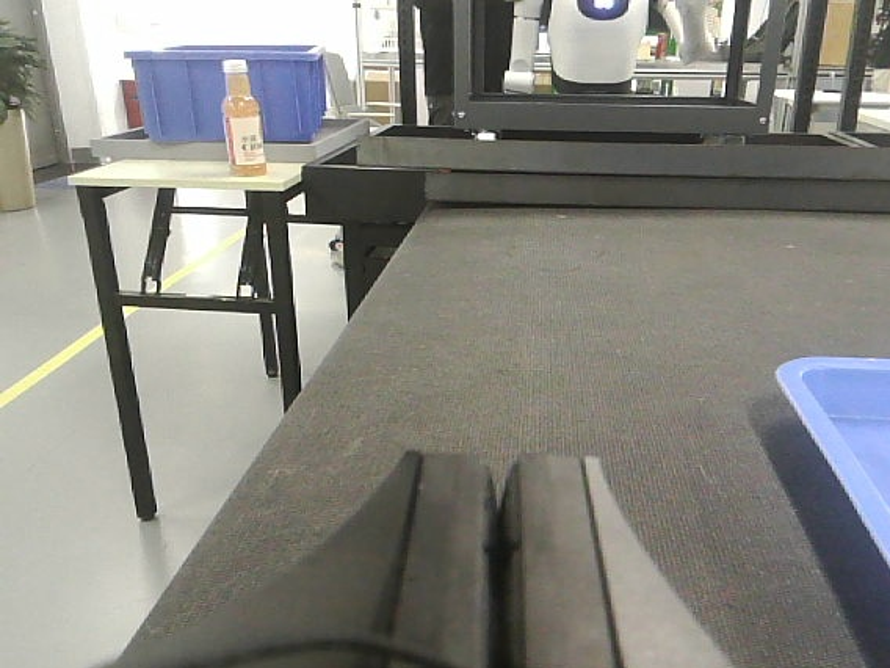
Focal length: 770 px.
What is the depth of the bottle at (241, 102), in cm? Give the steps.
Actual size ~ 17.9 cm
Edge pixels: (237, 60), (248, 174)
Size in the image = sqrt((248 - 237)**2 + (174 - 60)**2) = 115 px
Depth = focal length * actual size / size in the image = 770 * 17.9 / 115 = 119.9 cm
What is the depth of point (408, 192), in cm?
118.5
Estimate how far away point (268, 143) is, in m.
1.324
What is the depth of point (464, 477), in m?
0.105
